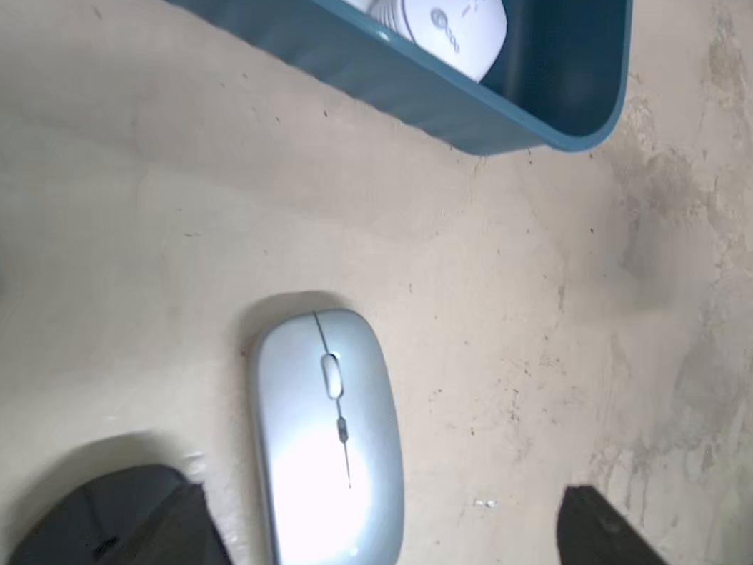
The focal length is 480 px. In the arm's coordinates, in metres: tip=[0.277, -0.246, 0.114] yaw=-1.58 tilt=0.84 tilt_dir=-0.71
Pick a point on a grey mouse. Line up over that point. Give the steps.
Grey mouse: at (318, 368)
Where the gripper would land: (250, 429)
Gap right in the image ≈ 0.025 m
Gap up in the image ≈ 0.016 m
Image right, in the arm's axes = (cos(yaw), sin(yaw)) = (cos(-1.58), sin(-1.58)) = (-0.009, -1.000)
Image up, in the arm's axes = (-sin(yaw), cos(yaw)) = (1.000, -0.009)
Move = gap right × image right + gap up × image up = 0.025 × (-0.009, -1.000) + 0.016 × (1.000, -0.009) = (0.016, -0.025) m
Goal = tip + move = (0.277, -0.246) + (0.016, -0.025) = (0.293, -0.271) m
Length of the move = √(0.016² + (-0.025)²) = 0.030 m
Already lined up (within 0.02 m)? 0.030 ≥ 0.02, so no
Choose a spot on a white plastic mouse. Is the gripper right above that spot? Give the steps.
White plastic mouse: at (441, 6)
Where the gripper would land: (250, 429)
Gap right in the image ≈ 0.072 m
Gap up in the image ≈ 0.157 m
Image right, in the arm's axes = (cos(yaw), sin(yaw)) = (cos(-1.58), sin(-1.58)) = (-0.009, -1.000)
Image up, in the arm's axes = (-sin(yaw), cos(yaw)) = (1.000, -0.009)
Move = gap right × image right + gap up × image up = 0.072 × (-0.009, -1.000) + 0.157 × (1.000, -0.009) = (0.156, -0.073) m
Goal = tip + move = (0.277, -0.246) + (0.156, -0.073) = (0.433, -0.319) m
Length of the move = √(0.156² + (-0.073)²) = 0.172 m
Lined up (within 0.02 m)? 0.172 ≥ 0.02, so no
